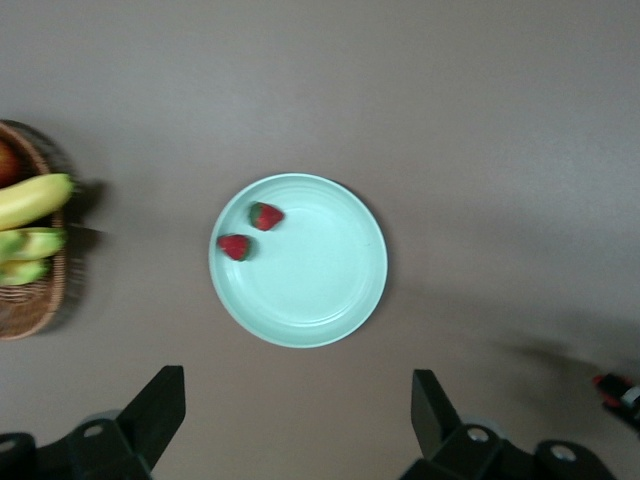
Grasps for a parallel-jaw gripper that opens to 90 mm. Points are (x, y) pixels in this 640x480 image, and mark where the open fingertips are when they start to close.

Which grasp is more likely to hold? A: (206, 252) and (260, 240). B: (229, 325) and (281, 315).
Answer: A

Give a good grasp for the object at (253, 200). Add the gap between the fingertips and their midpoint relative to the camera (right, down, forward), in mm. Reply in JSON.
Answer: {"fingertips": [[216, 216], [282, 233]], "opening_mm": 79, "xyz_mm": [-85, -22, 446]}

